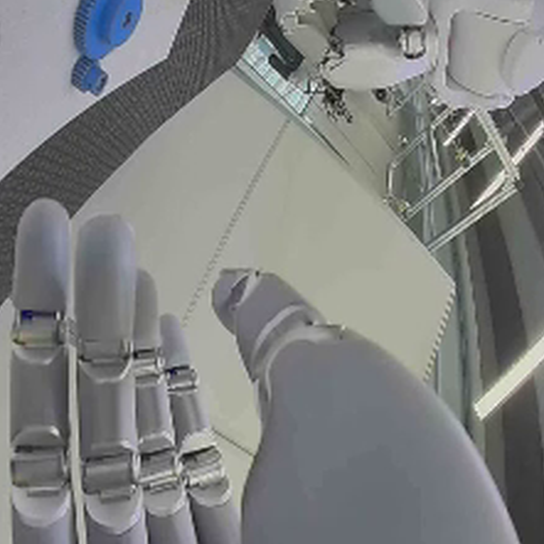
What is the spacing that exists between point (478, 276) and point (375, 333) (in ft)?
5.922

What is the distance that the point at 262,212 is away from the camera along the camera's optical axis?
1.128m

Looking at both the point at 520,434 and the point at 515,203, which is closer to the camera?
the point at 520,434

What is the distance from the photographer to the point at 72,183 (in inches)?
12.29

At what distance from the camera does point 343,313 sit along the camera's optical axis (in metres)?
1.187

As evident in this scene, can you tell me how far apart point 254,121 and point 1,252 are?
0.993 m

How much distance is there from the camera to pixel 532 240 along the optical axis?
7.123 ft

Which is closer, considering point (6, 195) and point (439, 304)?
point (6, 195)

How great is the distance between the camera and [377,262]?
1.224m

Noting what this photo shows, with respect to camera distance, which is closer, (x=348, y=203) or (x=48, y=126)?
(x=48, y=126)

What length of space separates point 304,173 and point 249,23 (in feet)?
1.942

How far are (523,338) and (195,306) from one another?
221.2 cm

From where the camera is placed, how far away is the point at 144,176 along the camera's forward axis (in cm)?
98.9

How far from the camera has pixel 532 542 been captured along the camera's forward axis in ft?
4.269

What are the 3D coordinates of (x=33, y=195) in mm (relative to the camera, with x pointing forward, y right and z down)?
(245, -201, -65)

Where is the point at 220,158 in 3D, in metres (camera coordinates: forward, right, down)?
(1.095, -0.167, -0.305)

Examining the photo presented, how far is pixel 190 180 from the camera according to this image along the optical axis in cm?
106.5

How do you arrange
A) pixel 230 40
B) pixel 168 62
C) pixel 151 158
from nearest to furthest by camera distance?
pixel 168 62 → pixel 230 40 → pixel 151 158

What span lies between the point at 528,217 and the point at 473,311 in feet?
2.697

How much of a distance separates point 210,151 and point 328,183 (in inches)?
16.32

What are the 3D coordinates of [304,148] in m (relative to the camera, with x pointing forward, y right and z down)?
(1.166, 0.110, -0.351)

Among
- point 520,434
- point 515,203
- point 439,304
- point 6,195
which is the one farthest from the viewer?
point 515,203

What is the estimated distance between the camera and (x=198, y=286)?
106.8 centimetres
